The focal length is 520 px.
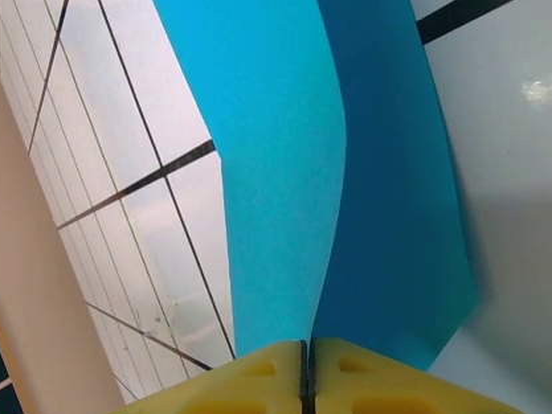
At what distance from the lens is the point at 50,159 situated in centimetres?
50.4

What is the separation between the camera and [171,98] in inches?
7.33

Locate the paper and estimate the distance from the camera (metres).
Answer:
(272, 117), 0.113 metres

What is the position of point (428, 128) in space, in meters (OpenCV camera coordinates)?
(0.024, -0.012, 0.082)

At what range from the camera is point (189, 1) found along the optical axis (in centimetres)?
12.9

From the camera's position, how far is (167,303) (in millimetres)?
304

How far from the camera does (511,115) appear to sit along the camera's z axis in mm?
75

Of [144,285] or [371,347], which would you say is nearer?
[371,347]

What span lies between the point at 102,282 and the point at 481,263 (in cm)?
45.0

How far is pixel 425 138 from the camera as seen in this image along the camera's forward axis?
82 millimetres

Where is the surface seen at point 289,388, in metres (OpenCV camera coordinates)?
(0.002, 0.025, 0.073)

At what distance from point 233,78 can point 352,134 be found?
0.052m

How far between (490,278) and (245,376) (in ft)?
0.148

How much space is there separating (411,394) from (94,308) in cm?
61.5

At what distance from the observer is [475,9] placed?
7.3 centimetres

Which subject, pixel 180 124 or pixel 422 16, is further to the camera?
pixel 180 124

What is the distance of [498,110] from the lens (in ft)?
0.250

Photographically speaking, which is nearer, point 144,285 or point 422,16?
point 422,16
